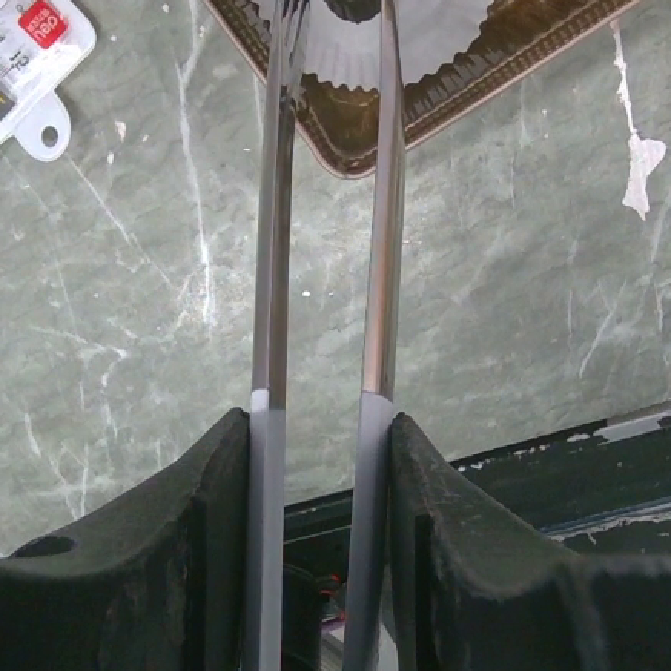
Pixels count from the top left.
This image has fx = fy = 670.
How far laterally do the gripper fingers have to travel to be aligned with the tray located at column 550, row 6, in millimeters? 69 to the right
From the fingertips, how far forward (along the gripper axis) is the tray located at column 550, row 6, in millimeters? 139
